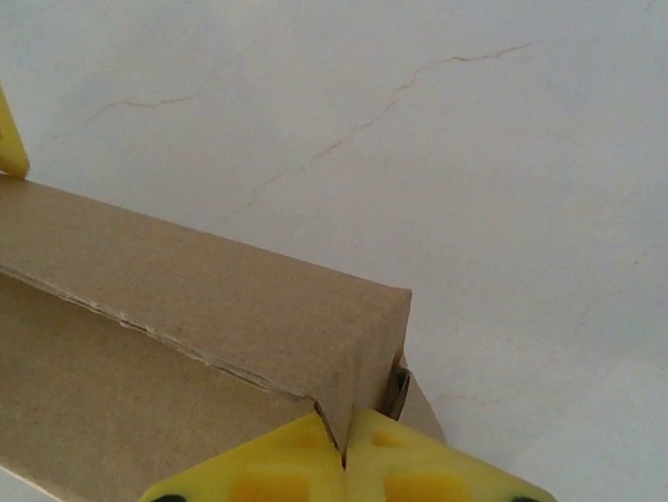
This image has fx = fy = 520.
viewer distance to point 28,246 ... 0.121 meters.
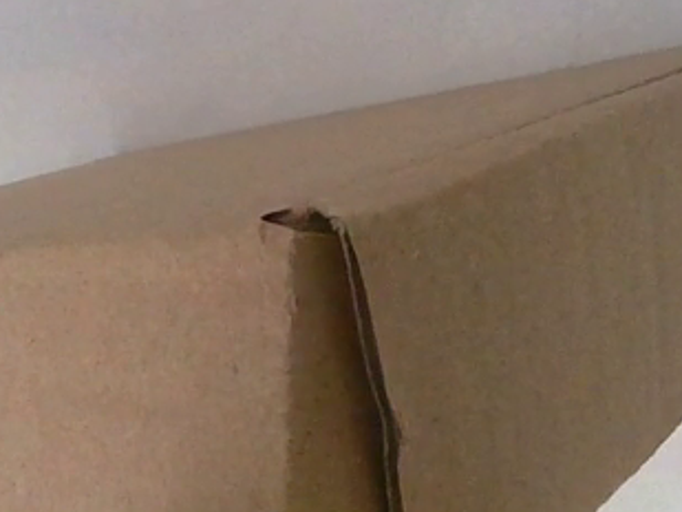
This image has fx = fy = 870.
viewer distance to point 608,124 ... 0.119 meters.
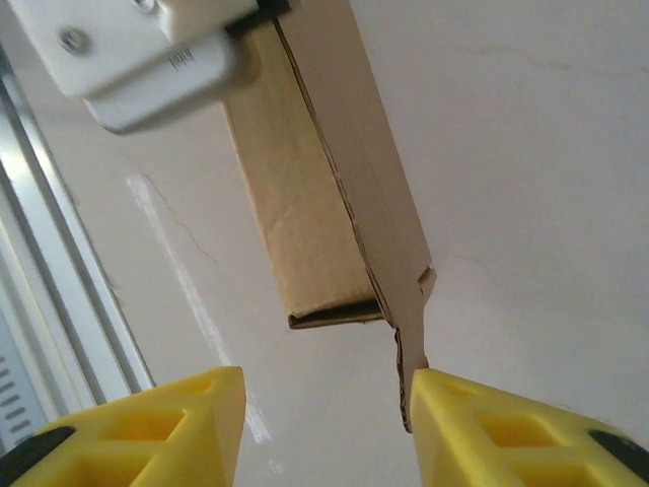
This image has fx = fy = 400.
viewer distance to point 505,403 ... 0.073 meters.
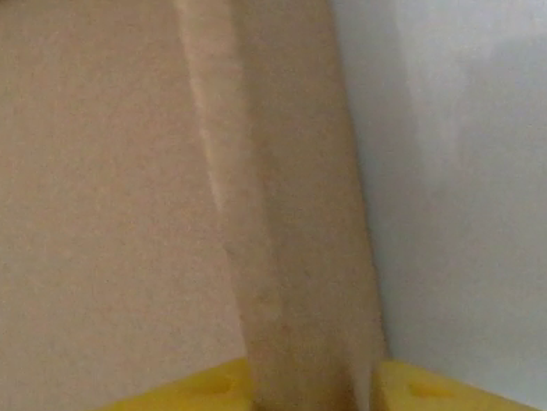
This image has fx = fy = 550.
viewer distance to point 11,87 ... 0.145 meters.
